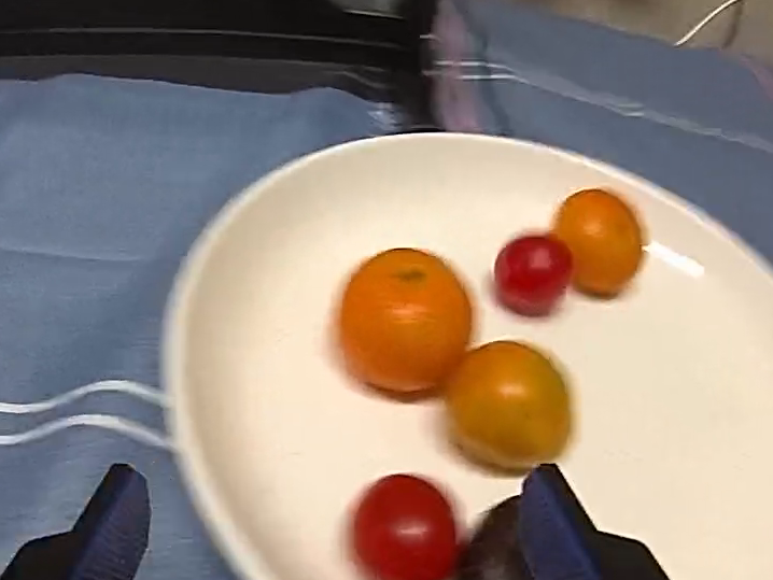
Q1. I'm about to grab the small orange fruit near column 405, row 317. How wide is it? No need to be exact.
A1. Probably around 4 cm.

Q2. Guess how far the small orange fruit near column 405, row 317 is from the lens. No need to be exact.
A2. The small orange fruit near column 405, row 317 sits about 19 cm away.

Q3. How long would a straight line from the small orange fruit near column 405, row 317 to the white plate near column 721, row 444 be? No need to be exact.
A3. Estimated: 14 cm.

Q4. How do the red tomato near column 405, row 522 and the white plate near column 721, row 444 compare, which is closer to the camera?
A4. It's the red tomato.

